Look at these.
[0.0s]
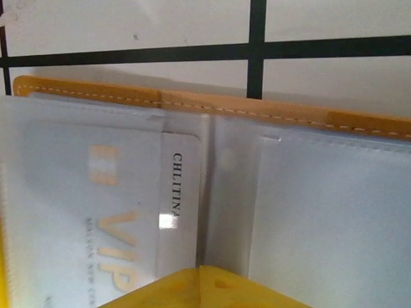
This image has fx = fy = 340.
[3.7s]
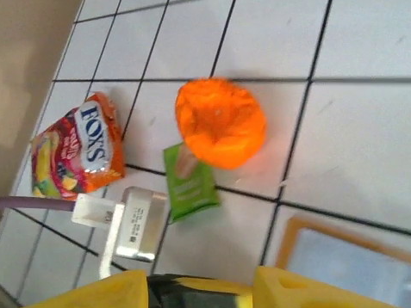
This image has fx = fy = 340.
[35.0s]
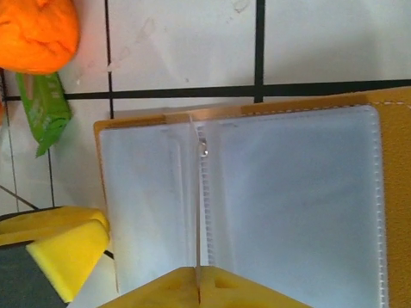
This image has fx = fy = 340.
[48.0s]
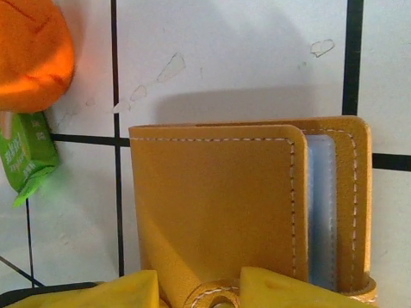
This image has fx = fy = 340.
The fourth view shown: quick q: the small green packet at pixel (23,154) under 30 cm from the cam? Yes.
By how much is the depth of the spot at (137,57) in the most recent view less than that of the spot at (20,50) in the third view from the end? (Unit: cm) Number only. 41.8
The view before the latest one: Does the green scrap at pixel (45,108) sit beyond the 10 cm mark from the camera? Yes.
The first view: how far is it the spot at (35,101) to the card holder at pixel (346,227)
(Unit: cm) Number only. 9.3
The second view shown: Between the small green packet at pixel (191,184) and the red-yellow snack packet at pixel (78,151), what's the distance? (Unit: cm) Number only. 14.4
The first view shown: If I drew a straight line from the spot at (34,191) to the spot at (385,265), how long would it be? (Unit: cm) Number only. 10.2
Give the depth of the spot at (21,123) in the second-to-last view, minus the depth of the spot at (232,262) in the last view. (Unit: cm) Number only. 20.6
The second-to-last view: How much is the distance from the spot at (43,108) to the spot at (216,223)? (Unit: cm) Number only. 15.4
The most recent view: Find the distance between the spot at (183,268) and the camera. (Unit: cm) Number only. 10.6
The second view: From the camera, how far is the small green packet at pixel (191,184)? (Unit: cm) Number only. 29.1
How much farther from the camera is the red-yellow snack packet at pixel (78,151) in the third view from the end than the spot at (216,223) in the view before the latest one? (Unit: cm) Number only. 22.8
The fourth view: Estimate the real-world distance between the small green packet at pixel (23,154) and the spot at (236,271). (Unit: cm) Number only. 14.3
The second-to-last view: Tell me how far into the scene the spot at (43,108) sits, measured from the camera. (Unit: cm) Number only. 22.0
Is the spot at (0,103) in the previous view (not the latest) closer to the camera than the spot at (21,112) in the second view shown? Yes.
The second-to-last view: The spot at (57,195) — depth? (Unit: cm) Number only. 26.3
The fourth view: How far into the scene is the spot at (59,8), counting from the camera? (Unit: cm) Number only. 17.4
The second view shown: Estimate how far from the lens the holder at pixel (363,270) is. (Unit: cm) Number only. 20.7
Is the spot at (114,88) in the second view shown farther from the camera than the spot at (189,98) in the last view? Yes.
